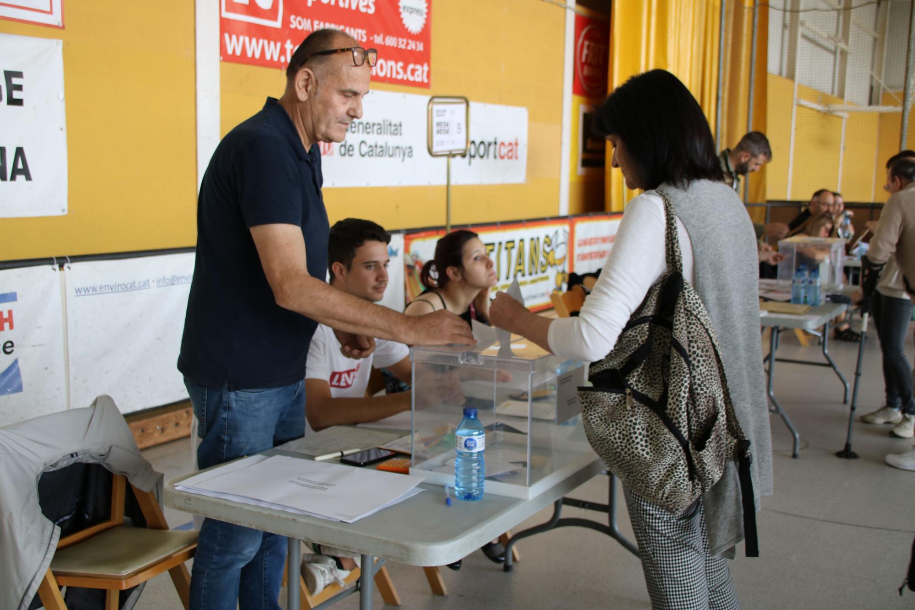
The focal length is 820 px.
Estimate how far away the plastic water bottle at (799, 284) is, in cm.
448.8
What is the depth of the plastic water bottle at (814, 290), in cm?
446.5
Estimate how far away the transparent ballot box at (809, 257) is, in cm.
486.3
